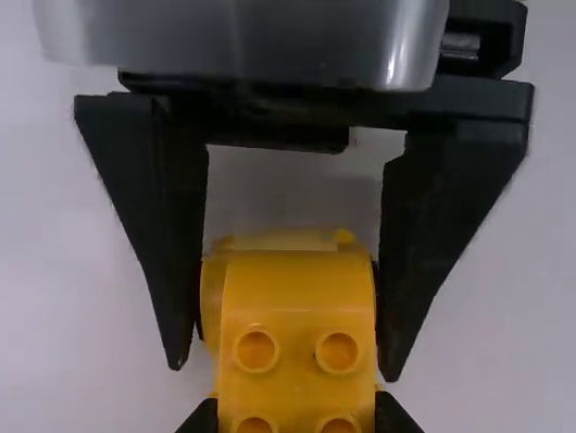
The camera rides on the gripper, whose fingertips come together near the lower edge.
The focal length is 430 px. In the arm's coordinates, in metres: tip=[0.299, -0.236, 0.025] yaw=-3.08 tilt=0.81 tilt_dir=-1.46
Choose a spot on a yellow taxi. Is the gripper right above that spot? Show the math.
Yellow taxi: at (297, 381)
Where the gripper would land: (297, 419)
Error right in the picture ≈ 0.001 m
Error up in the picture ≈ 0.007 m
Picture right, in the arm's axes = (cos(yaw), sin(yaw)) = (cos(-3.08), sin(-3.08)) = (-0.998, -0.062)
Picture up, in the arm's axes = (-sin(yaw), cos(yaw)) = (0.062, -0.998)
Move = error right × picture right + error up × picture up = 0.001 × (-0.998, -0.062) + 0.007 × (0.062, -0.998) = (-0.001, -0.007) m
Target = tip + move = (0.299, -0.236) + (-0.001, -0.007) = (0.298, -0.243) m
Distance to move = √((-0.001)² + (-0.007)²) = 0.007 m
Lined up (within 0.02 m)? 0.007 < 0.02, so yes
